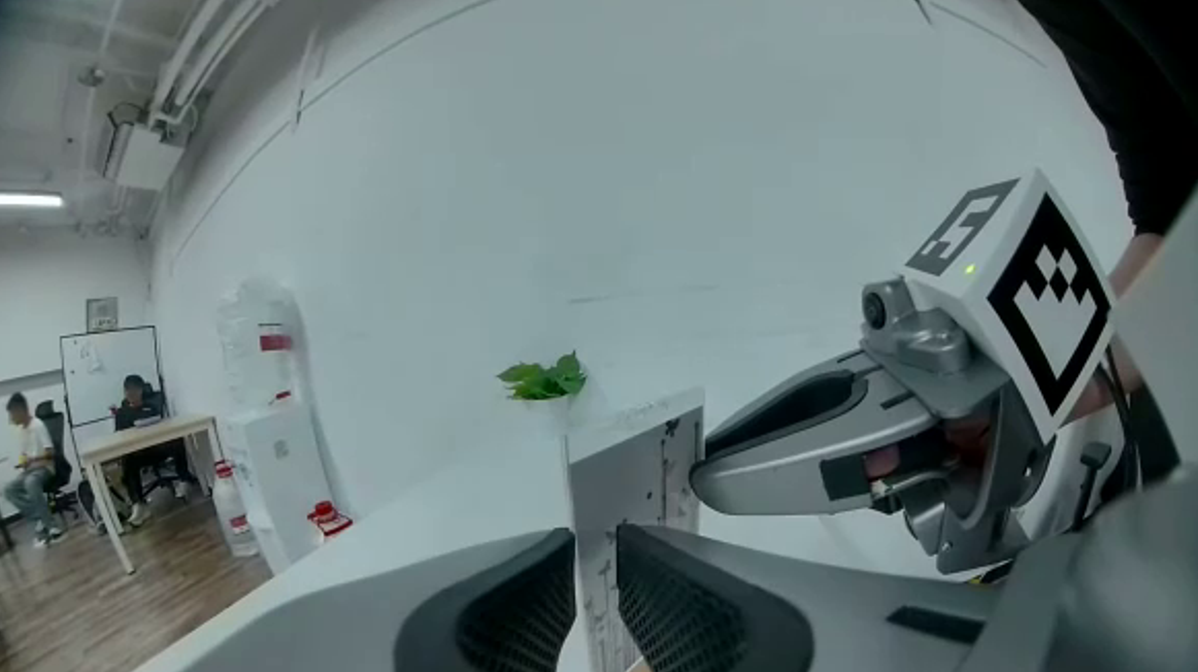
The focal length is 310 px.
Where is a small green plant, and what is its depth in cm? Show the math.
Location: (530, 380)
Endpoints: (508, 386), (585, 371)
Size in pixels = sqrt((585 - 508)^2 + (386 - 371)^2) = 78 px
Real size: about 17.2 cm
Depth = focal length * real size / size in pixels = 310 * 17.2 / 78 = 68.4 cm
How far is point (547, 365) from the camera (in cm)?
72.1
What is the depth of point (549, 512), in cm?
39.5
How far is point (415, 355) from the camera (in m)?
0.786
